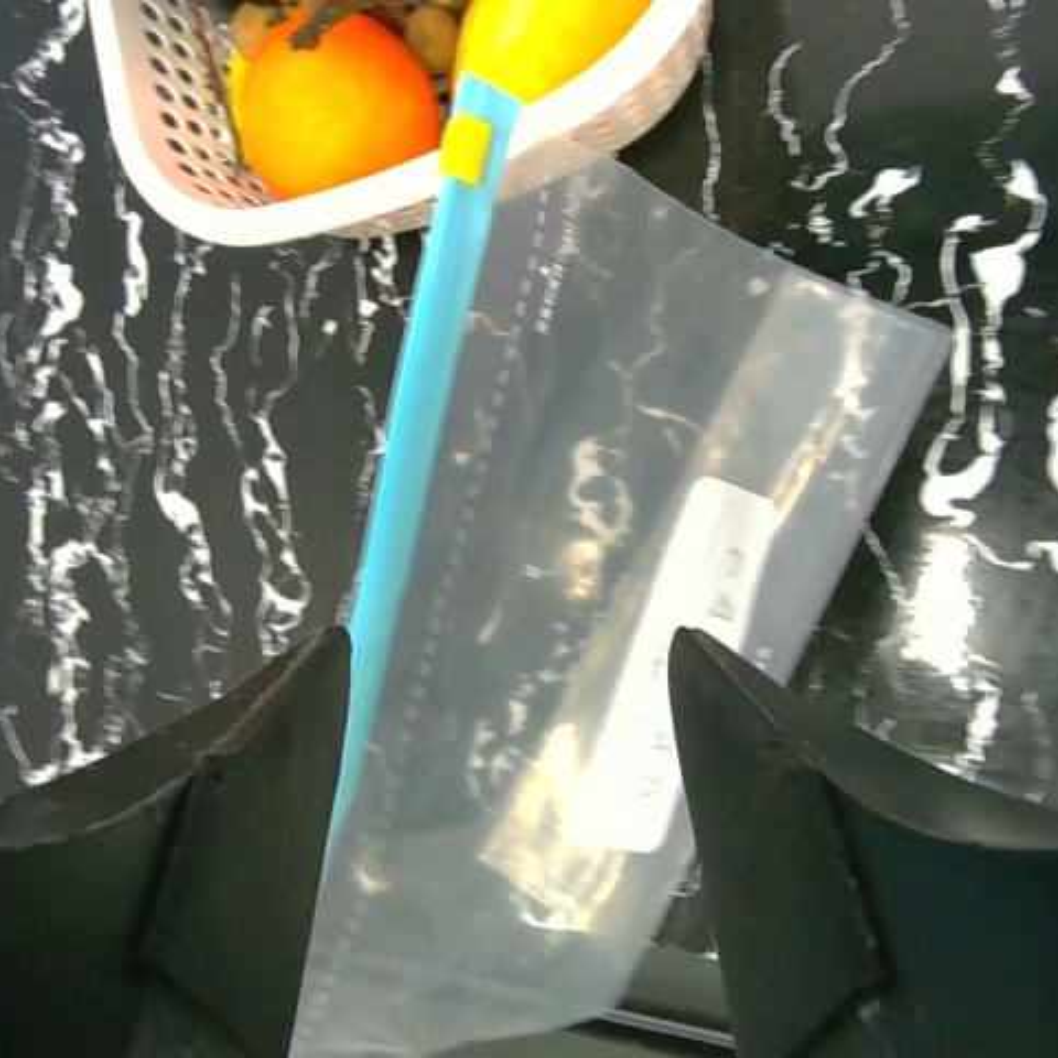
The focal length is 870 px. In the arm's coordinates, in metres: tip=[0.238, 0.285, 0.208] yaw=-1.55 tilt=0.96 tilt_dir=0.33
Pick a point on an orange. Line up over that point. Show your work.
Orange: pixel (340, 111)
Going straight down, the gripper lands at: (726, 598)
Error right in the image: about -0.118 m
Error up in the image: about 0.177 m
Image right, in the arm's axes = (cos(yaw), sin(yaw)) = (cos(-1.55), sin(-1.55)) = (0.021, -1.000)
Image up, in the arm's axes = (-sin(yaw), cos(yaw)) = (1.000, 0.021)
Move = error right * image right + error up * image up = -0.118 * (0.021, -1.000) + 0.177 * (1.000, 0.021) = (0.175, 0.122) m
Target = tip + move = (0.238, 0.285) + (0.175, 0.122) = (0.413, 0.407) m
Distance to move = sqrt(0.175^2 + 0.122^2) = 0.213 m
Lined up already (within 0.02 m)? 0.213 >= 0.02, so no
